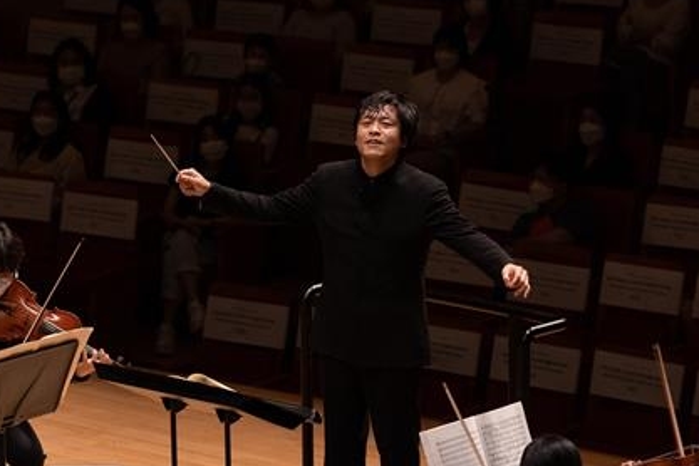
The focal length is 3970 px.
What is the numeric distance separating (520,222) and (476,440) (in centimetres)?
534

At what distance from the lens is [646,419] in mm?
13580

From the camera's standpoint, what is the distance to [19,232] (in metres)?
15.6

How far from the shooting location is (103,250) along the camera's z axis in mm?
15536

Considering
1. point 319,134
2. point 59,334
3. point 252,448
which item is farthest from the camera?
point 319,134

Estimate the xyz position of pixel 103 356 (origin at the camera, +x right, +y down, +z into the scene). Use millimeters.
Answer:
(-618, 309, 9952)

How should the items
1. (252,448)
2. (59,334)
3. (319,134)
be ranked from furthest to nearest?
(319,134), (252,448), (59,334)

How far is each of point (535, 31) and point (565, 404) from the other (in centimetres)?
327

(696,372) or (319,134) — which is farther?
(319,134)

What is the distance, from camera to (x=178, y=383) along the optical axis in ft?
29.7

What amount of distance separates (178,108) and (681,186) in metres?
2.38

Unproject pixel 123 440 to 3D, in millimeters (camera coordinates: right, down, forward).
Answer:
(-757, 692, 13260)

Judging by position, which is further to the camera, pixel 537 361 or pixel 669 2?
pixel 669 2

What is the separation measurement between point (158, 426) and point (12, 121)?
10.2 feet

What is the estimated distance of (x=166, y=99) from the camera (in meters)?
16.5

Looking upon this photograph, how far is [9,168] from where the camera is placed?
16126 millimetres

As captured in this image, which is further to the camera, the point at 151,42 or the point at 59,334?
the point at 151,42

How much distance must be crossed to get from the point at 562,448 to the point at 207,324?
22.4ft

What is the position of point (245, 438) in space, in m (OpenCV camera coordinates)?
(-0.35, 0.70, 13.52)

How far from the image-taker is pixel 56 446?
42.7 feet

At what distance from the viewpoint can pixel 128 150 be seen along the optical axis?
1591 cm

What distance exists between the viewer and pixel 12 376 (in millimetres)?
8880

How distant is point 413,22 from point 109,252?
235 cm
